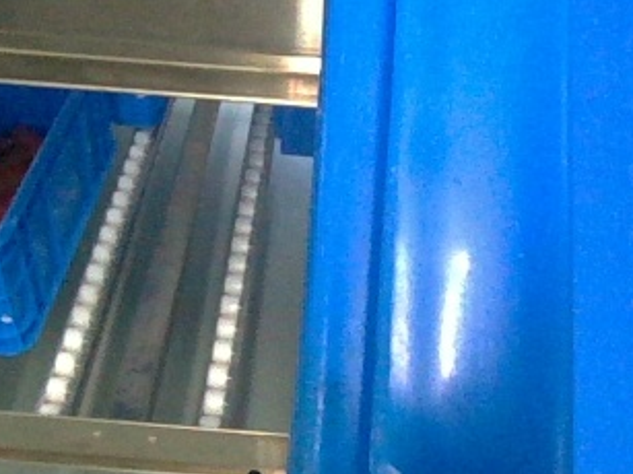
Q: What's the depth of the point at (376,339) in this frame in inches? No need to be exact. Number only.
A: 3
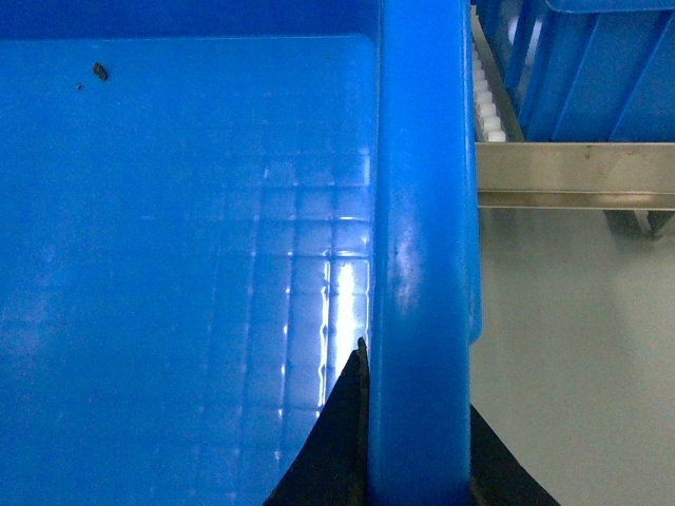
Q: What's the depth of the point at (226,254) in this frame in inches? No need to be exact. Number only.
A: 9
